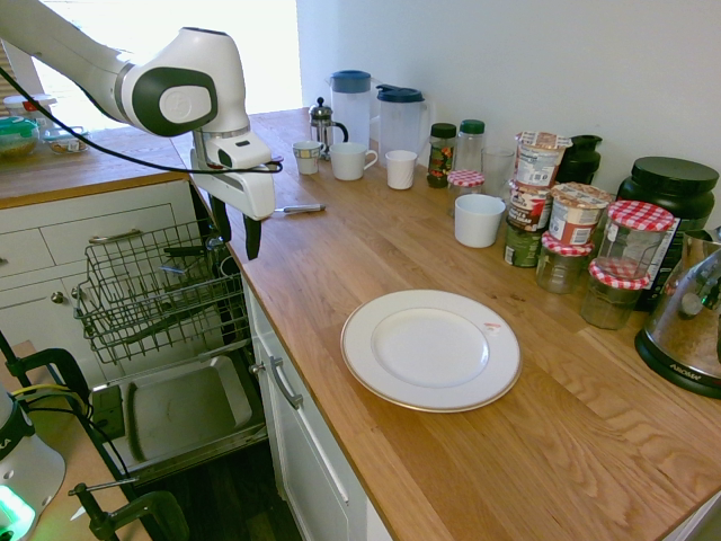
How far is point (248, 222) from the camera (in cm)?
70.6
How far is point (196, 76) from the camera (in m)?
0.562
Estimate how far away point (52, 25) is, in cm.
52.2
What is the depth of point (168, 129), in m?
0.562
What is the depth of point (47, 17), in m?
0.515
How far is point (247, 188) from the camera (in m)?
0.641
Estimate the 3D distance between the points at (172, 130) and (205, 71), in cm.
9.1
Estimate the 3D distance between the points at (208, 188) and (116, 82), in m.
0.220
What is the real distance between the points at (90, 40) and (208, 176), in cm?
23.7
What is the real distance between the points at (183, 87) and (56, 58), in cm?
15.6
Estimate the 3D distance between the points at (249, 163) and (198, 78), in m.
0.126
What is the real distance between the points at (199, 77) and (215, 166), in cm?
14.4
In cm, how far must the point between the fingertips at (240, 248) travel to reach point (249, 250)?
5.5
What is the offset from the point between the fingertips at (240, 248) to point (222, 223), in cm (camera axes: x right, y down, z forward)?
-3.2, -4.5, -0.1
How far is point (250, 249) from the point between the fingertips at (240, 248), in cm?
5.7
